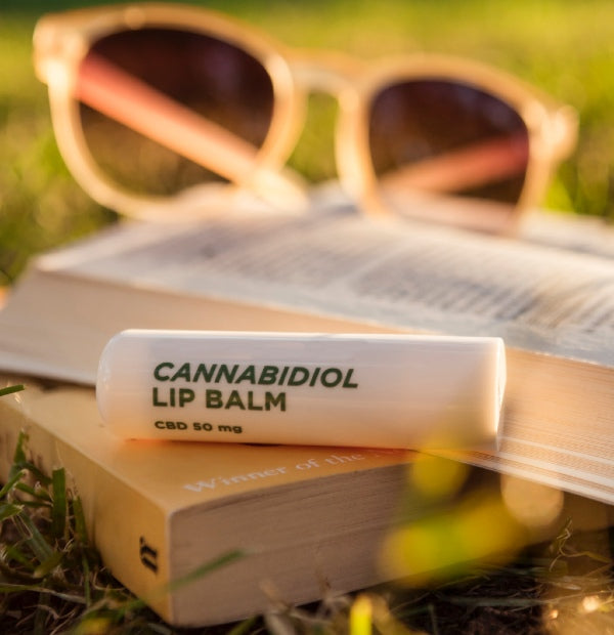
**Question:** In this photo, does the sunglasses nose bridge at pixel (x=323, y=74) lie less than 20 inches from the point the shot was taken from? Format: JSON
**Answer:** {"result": true}

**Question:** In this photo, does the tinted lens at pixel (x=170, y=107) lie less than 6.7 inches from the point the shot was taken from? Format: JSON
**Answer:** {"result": false}

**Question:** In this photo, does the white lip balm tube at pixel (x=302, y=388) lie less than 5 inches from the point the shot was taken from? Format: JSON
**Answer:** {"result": false}

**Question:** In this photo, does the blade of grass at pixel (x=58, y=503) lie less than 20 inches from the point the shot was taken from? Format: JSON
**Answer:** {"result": true}

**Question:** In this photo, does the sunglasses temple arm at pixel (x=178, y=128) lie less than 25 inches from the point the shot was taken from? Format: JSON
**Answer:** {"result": true}

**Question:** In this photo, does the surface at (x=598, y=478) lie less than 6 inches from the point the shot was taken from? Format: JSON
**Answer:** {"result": false}

